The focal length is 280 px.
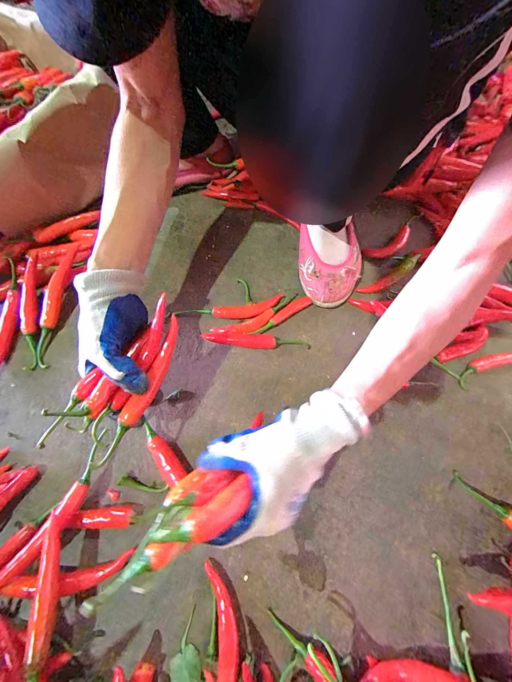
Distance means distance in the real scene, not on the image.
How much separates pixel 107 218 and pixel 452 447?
19.00 inches

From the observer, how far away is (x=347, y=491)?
0.33 m

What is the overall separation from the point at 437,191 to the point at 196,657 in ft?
2.29

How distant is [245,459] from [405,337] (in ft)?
0.59

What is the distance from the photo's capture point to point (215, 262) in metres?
0.47

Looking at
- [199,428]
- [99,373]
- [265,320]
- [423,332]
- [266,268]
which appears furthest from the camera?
[266,268]

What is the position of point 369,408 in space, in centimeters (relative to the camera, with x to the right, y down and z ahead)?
(9.7, 5.8, 24.3)

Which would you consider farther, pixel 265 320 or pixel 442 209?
pixel 442 209

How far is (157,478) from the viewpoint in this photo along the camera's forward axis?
335mm

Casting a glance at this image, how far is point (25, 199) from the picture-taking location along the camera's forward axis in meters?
0.42

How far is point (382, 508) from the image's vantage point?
1.055 ft

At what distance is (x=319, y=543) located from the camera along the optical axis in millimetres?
307

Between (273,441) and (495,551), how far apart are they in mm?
291

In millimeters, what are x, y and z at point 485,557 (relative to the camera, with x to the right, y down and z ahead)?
(244, 230, 302)

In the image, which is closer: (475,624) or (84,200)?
(475,624)

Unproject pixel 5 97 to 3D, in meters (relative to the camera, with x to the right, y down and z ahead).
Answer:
(-0.468, -0.454, 0.530)

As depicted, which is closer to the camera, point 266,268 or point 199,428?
point 199,428

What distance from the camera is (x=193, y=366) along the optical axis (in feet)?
1.30

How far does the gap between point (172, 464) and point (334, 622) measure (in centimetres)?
22.5

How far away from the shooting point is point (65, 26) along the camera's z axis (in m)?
0.22

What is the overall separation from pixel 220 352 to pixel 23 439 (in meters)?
0.27

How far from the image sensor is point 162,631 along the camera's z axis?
276 millimetres

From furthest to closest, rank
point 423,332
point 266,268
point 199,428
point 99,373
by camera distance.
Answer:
point 266,268, point 199,428, point 99,373, point 423,332
